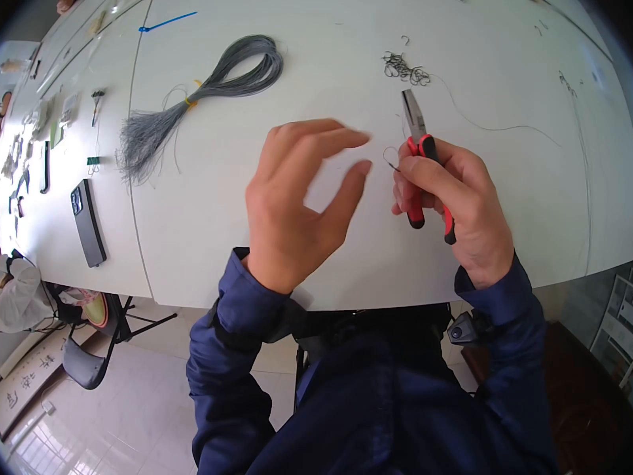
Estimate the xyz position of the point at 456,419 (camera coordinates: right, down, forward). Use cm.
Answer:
(15.6, 19.4, 17.4)

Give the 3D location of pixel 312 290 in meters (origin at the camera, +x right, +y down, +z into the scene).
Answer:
(-0.005, 0.062, 0.283)

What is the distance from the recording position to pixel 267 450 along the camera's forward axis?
6.61 inches

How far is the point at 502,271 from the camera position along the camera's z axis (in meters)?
0.150

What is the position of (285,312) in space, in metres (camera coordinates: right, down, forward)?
(-0.034, 0.083, 0.257)

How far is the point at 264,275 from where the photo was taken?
184mm

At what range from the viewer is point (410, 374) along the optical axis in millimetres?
249

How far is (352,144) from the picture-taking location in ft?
0.488

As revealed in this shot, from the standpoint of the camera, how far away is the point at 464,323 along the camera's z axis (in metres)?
0.201

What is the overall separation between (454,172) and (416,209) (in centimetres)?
5.3

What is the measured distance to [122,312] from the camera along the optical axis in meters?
0.830

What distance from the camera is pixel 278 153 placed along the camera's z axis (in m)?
0.144

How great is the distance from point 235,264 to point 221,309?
47 millimetres

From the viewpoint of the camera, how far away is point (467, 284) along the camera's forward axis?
202 millimetres
